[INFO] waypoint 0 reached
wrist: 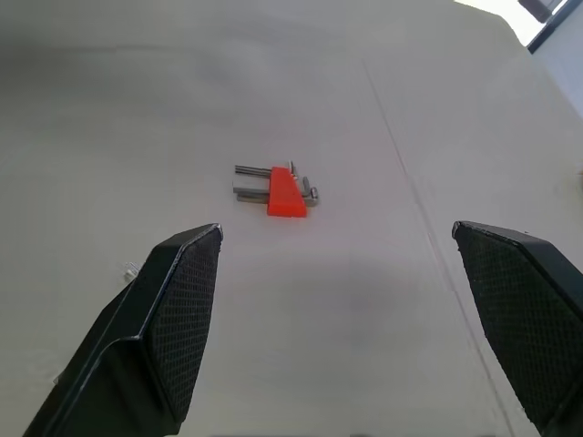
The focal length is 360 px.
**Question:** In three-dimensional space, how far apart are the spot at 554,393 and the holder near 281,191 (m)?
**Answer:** 0.241

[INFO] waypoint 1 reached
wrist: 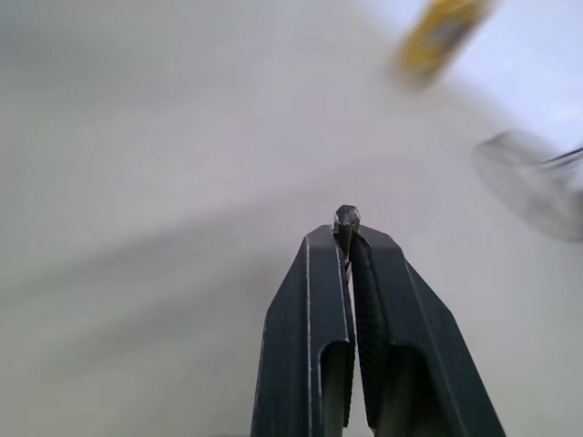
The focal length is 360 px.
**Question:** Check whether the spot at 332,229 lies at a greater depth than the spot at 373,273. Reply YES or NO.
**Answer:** YES

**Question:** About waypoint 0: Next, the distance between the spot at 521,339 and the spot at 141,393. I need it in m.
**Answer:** 0.074

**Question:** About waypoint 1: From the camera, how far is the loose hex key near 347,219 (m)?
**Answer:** 0.091

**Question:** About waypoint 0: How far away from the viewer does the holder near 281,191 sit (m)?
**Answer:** 0.294

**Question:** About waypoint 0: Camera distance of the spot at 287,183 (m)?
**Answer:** 0.302

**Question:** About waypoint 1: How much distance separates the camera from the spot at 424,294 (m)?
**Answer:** 0.067

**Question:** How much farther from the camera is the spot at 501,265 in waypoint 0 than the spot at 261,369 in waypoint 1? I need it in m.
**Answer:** 0.021

